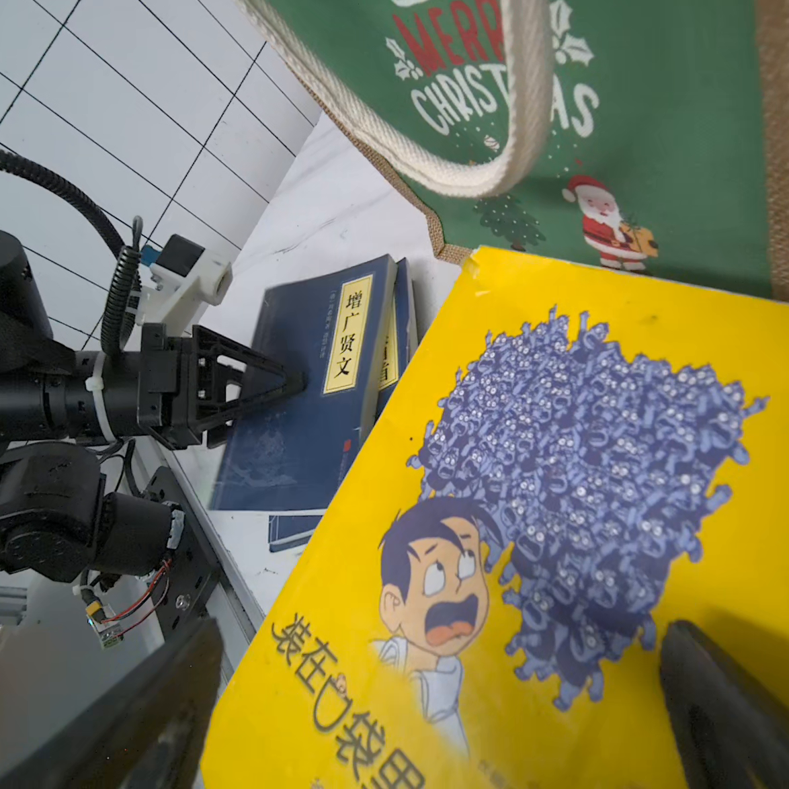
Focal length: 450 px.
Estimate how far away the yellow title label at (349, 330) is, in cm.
34.4
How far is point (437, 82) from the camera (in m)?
0.190
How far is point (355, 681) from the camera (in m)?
0.136
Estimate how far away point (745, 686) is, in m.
0.074
